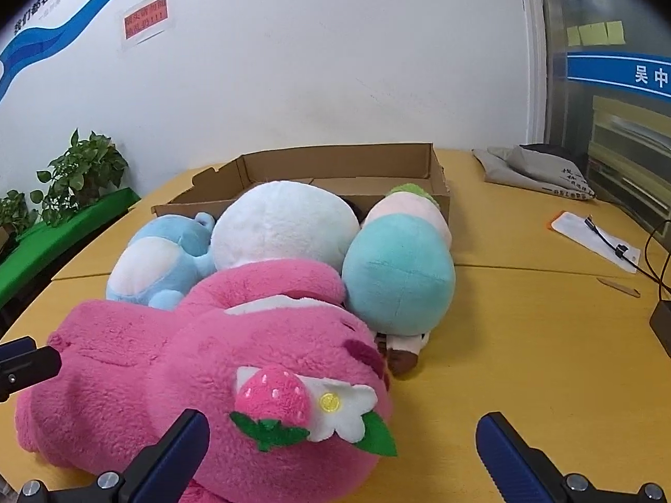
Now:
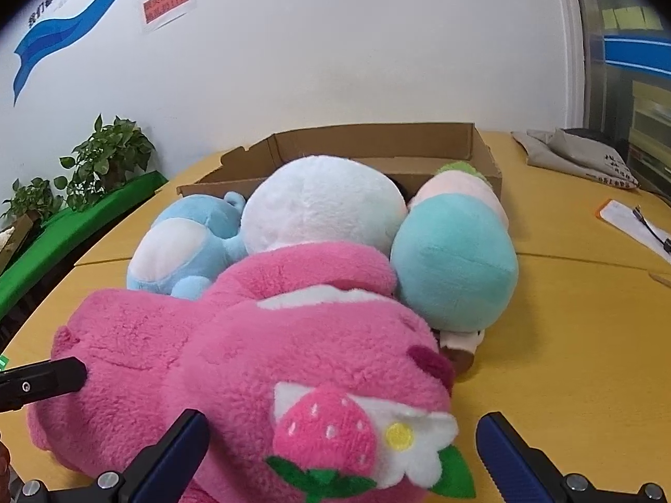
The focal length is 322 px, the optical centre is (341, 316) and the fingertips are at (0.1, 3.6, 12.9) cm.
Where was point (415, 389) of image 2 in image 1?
[348, 373]
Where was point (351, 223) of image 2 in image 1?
[307, 242]
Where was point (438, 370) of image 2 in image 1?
[369, 358]
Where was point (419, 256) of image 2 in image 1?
[363, 270]
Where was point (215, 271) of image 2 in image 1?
[187, 285]
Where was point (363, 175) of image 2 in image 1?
[320, 199]
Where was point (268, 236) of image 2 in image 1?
[234, 254]
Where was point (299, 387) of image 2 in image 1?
[255, 368]
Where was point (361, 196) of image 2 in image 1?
[317, 218]
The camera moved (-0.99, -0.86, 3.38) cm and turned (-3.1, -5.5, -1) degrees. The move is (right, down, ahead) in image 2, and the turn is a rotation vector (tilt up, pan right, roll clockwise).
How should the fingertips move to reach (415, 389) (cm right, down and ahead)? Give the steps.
In image 1: (348, 373)
Lens distortion: small
Without the rotation = (348, 373) rotated by (3.1, 5.5, 1) degrees = (378, 356)
Parallax in x = 378 − 415 = -37 px
Pixels from centre = 378 − 341 = 37 px
Depth = (focal length × move right − pixels from centre × move ahead) / parallax = (322 × (-0.99) − 37 × 3.38) / (-37) = (-318.78 − 125.06) / (-37) = -443.84 / (-37) = 12.0 cm
Right of the camera = (x − centre x) × depth / focal length = (415 − 341) × 12.0 / 322 = 2.8 cm
Down from the camera = (y − centre y) × depth / focal length = (389 − 316) × 12.0 / 322 = 2.7 cm
From the fingertips = (right, down, depth) − fingertips = (2.8, 2.7, 12.0) − (0.1, 3.6, 12.9) = (2.7, -0.9, -0.9) cm
Is that point where the fingertips would close? maybe
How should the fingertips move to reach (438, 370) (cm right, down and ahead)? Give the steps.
In image 1: (369, 358)
Lens distortion: too large to triangulate
Depth ≈ 12.8 cm
Right of the camera ≈ 4.0 cm
Down from the camera ≈ 2.2 cm
From the fingertips = (right, down, depth) − fingertips = (4.0, 2.2, 12.8) − (0.1, 3.6, 12.9) = (3.9, -1.4, -0.1) cm
Is that point where the fingertips would close? maybe
